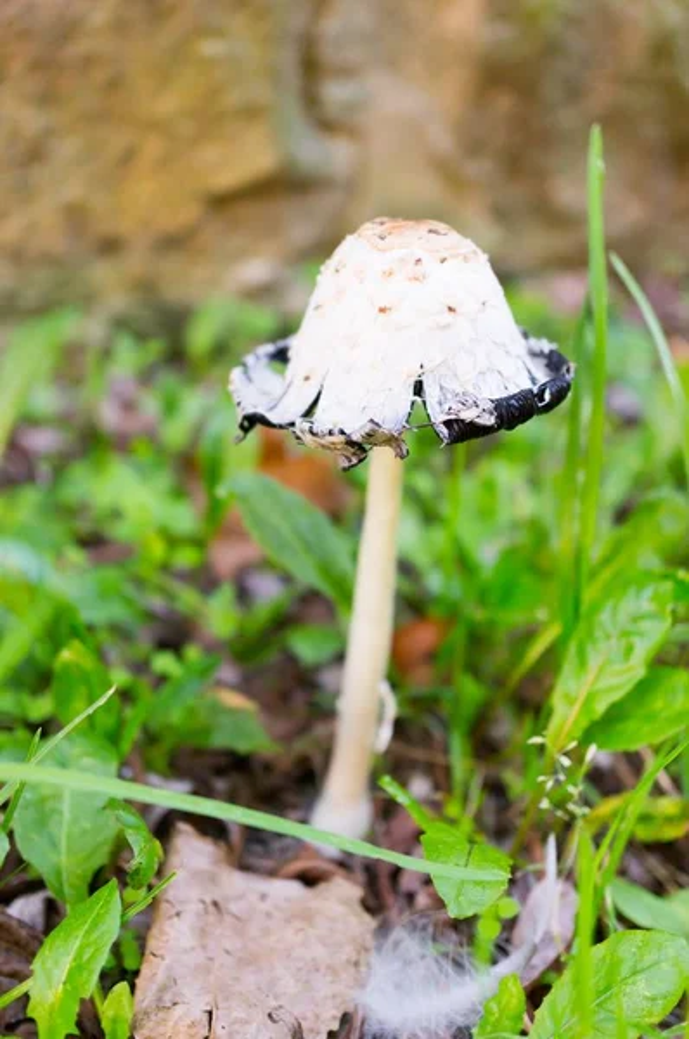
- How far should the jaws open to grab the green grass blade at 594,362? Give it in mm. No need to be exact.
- roughly 3 millimetres
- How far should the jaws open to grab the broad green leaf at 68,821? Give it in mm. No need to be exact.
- roughly 23 millimetres
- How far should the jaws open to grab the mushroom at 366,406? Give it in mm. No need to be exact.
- roughly 70 millimetres
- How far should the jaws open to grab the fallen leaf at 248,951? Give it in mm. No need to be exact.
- roughly 50 millimetres
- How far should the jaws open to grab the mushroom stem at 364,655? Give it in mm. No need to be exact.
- roughly 11 millimetres
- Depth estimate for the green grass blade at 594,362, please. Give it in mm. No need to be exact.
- Looks like 361 millimetres.
